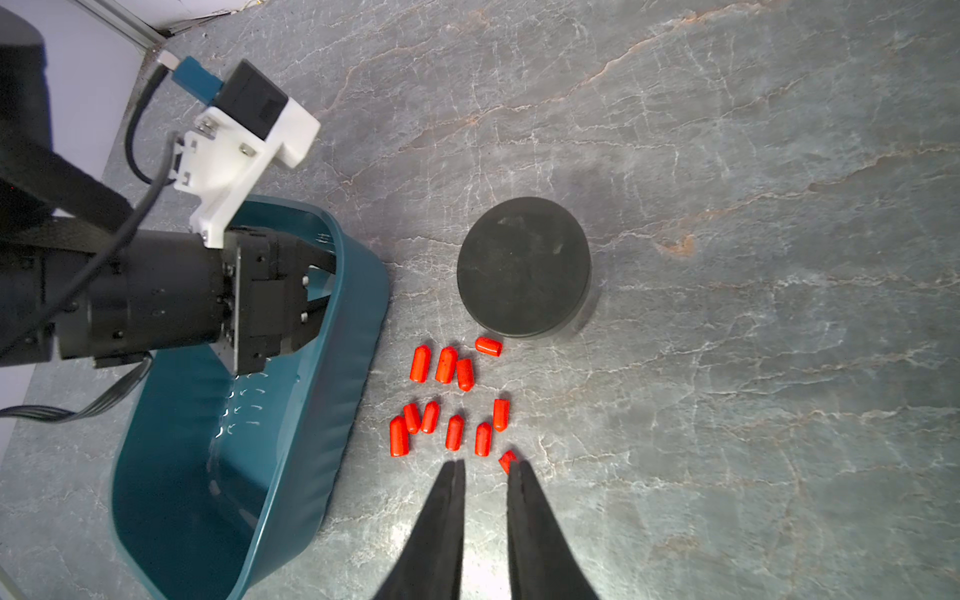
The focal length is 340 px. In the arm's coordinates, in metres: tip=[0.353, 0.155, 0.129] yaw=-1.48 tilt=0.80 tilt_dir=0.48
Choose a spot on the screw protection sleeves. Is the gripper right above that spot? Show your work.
Screw protection sleeves: pixel (454, 431)
Where the gripper would land: (556, 433)
Error right in the picture ≈ -0.064 m
Error up in the picture ≈ -0.001 m
Picture right, in the arm's axes = (cos(yaw), sin(yaw)) = (cos(-1.48), sin(-1.48)) = (0.091, -0.996)
Picture up, in the arm's axes = (-sin(yaw), cos(yaw)) = (0.996, 0.091)
Move = error right × picture right + error up × picture up = -0.064 × (0.091, -0.996) + (-0.001) × (0.996, 0.091) = (-0.007, 0.064) m
Target = tip + move = (0.353, 0.155) + (-0.007, 0.064) = (0.346, 0.219) m
Length of the move = √((-0.007)² + 0.064²) = 0.064 m
Lined up (within 0.02 m)? 0.064 ≥ 0.02, so no
